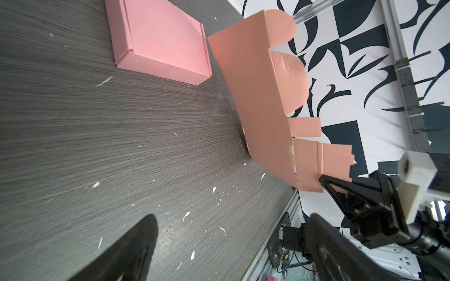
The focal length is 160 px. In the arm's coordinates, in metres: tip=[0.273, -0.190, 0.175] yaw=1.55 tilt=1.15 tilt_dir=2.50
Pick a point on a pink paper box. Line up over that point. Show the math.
Pink paper box: pixel (158, 38)
Going straight down, the gripper lands at: (118, 213)
Offset right in the picture ≈ -0.015 m, after correcting for the viewing angle (in raw pixels, the point is right of the landing spot)
Offset up in the picture ≈ 0.211 m
Picture right, in the arm's axes = (cos(yaw), sin(yaw)) = (cos(1.55), sin(1.55)) = (0.021, 1.000)
Picture up, in the arm's axes = (-sin(yaw), cos(yaw)) = (-1.000, 0.021)
Move = offset right · picture right + offset up · picture up = -0.015 · (0.021, 1.000) + 0.211 · (-1.000, 0.021) = (-0.211, -0.011) m
Goal = tip + move = (0.273, -0.190) + (-0.211, -0.011) = (0.062, -0.201) m
Length of the move = √((-0.211)² + (-0.011)²) = 0.211 m
Already lined up (within 0.02 m)? 0.211 ≥ 0.02, so no
